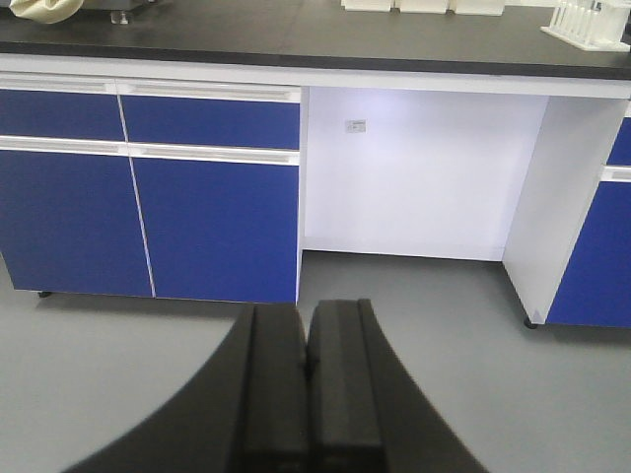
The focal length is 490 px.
Q: teleop here, will the blue cabinets at (212,197) fit between the pads at 200 mm open?
A: Nope.
Q: Please tell me the depth of the rack at (590,22) as seen from the camera. No need to be exact.
A: Approximately 1063 mm.
